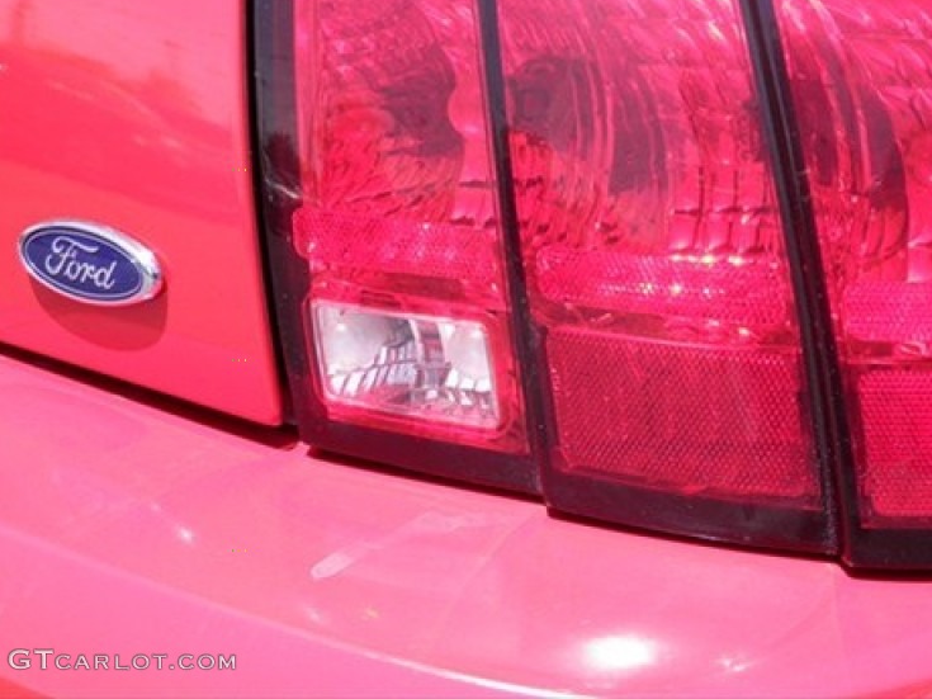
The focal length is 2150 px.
### What's the distance from my viewpoint to the tail light black housing? [cm]
84.4cm

### Along its longest axis, how long is the blue oval badge? [cm]
6.7cm

### distance from camera to the blue oval badge? [cm]
97.0cm

